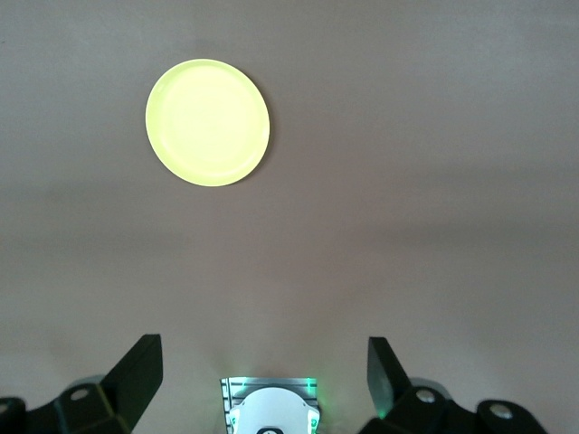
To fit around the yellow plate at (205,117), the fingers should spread 7 inches.
